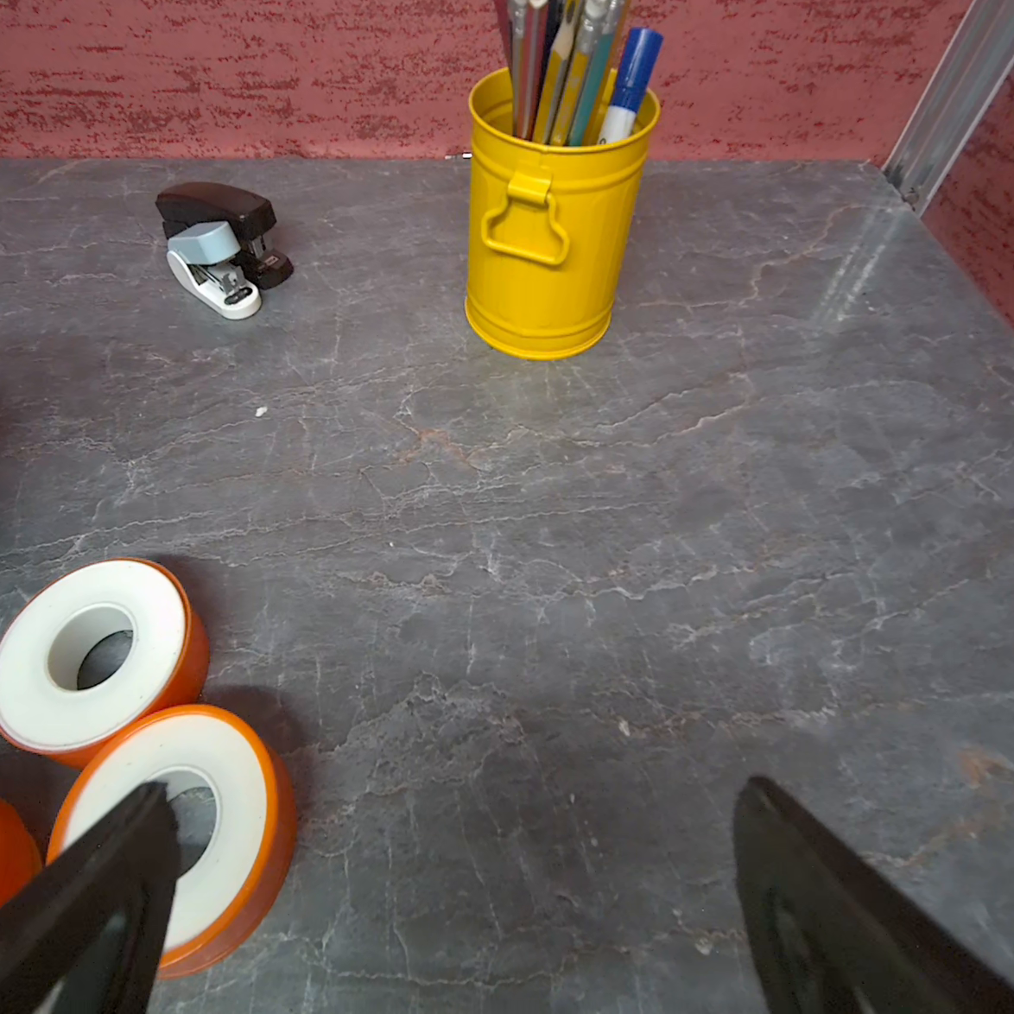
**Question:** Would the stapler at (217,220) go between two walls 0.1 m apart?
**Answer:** Yep.

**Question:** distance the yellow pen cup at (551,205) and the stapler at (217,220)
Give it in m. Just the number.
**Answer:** 0.216

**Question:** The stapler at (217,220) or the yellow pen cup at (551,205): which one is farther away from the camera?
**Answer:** stapler

